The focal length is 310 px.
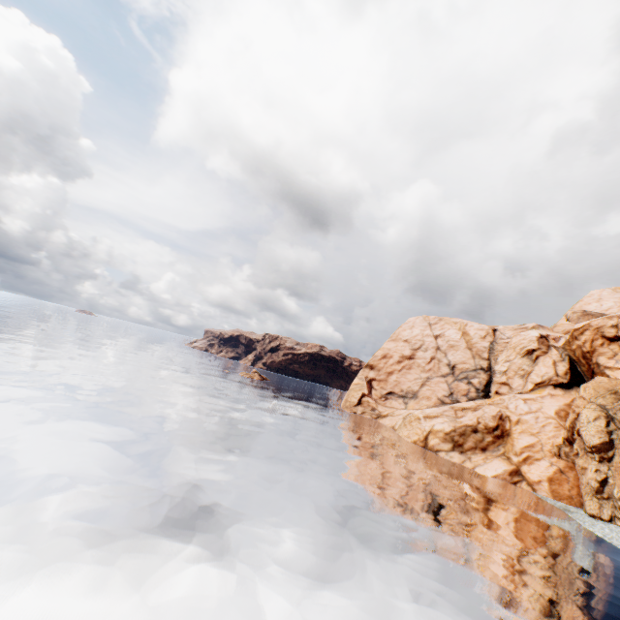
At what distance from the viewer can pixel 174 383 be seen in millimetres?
46406

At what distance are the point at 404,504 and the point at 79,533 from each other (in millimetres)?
19282

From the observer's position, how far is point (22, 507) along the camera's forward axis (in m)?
12.0

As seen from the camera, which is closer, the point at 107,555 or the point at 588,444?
the point at 107,555

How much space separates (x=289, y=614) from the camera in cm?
1013

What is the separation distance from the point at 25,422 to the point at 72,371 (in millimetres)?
20269

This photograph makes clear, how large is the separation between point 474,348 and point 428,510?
55.1 meters

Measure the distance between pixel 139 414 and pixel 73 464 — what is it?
11582 millimetres

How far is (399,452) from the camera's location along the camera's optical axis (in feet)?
124

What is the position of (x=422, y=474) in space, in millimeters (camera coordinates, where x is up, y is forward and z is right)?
(-16387, 30938, 11263)

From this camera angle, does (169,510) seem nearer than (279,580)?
No

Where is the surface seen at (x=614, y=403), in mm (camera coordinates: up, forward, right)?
(-9518, 31562, 31020)

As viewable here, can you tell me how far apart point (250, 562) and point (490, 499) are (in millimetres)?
25900

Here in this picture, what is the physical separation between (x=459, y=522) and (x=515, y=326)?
5816 cm

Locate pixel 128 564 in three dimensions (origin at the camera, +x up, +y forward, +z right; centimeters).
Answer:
(-863, 1052, -616)

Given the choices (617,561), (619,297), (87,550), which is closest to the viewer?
(87,550)

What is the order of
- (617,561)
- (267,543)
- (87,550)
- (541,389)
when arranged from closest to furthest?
(87,550) → (267,543) → (617,561) → (541,389)

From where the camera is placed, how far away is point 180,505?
14773 millimetres

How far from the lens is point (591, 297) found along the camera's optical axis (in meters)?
67.8

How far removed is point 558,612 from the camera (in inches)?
545

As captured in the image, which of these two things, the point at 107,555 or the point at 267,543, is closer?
the point at 107,555

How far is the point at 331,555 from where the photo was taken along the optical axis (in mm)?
13875

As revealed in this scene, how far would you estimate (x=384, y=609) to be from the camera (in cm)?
1140
